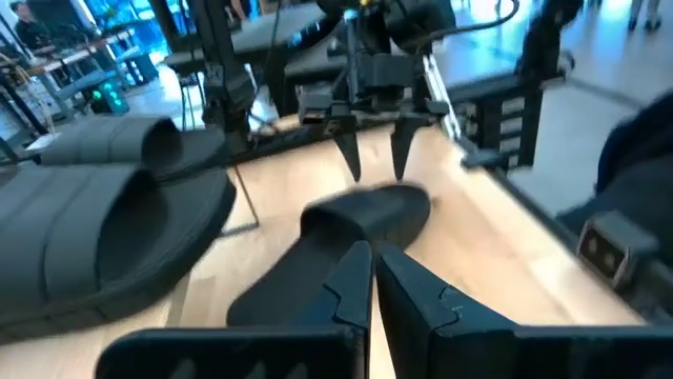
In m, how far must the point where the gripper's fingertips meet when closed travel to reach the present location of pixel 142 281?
0.133

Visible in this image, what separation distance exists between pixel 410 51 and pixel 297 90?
0.617 metres

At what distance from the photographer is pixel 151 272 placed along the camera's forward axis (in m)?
0.177

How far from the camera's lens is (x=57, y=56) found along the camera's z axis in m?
3.969

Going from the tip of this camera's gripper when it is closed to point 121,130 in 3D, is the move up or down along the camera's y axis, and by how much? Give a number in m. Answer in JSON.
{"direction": "up", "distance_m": 0.074}

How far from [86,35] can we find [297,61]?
459.3cm

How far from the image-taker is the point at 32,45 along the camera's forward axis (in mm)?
3811

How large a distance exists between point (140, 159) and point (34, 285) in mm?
129

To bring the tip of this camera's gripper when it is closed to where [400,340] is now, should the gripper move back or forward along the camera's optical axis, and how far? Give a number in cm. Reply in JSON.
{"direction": "back", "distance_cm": 3.0}

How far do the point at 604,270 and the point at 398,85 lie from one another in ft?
0.852

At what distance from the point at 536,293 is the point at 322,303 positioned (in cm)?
30.6

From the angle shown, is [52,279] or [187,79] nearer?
[52,279]

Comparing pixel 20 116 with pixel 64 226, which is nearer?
pixel 64 226

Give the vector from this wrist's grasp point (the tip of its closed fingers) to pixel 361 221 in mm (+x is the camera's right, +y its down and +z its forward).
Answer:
(12, 10, 238)

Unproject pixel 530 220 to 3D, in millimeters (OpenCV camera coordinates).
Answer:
(214, 30, 379)

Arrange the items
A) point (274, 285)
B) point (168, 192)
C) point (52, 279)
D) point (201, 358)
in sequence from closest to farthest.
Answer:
point (201, 358)
point (52, 279)
point (168, 192)
point (274, 285)

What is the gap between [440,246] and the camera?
0.378m

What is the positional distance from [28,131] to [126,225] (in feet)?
16.554

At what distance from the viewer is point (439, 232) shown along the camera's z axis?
397mm

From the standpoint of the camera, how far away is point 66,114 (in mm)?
4085

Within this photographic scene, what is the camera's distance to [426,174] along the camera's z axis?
0.499m

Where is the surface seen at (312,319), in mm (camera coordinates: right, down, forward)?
(-5, 22, 60)

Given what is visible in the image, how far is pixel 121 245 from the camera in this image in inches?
7.34

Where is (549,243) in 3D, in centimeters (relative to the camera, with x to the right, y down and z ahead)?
(21.5, 5.1, 34.5)

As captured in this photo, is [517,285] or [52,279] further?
[517,285]

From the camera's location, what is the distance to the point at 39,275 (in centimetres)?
16.5

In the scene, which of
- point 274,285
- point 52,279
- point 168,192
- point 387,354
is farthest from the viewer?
point 274,285
